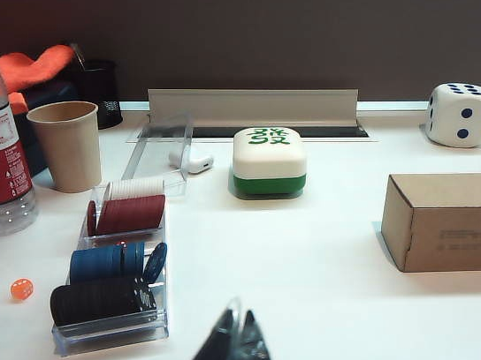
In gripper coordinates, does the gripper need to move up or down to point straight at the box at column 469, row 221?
In gripper coordinates, the vertical direction toward the box at column 469, row 221 is down.
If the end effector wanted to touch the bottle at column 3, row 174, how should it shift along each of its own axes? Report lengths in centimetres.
The fingertips will meet the bottle at column 3, row 174 after a gripper-frame move of 24.8 centimetres to the left, 11.0 centimetres down and 25.8 centimetres forward.
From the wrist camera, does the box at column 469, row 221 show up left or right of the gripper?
Right!
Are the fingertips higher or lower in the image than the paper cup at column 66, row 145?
The fingertips are lower in the image.
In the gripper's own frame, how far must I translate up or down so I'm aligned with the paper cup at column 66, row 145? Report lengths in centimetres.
The up/down move of the end effector in its own frame that lines it up with the paper cup at column 66, row 145 is 11.7 centimetres down.
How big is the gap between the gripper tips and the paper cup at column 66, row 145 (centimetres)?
My estimate: 42.1 centimetres.
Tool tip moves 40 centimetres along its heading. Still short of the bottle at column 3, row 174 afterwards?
No.
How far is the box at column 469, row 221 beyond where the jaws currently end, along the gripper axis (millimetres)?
Looks like 213 millimetres.
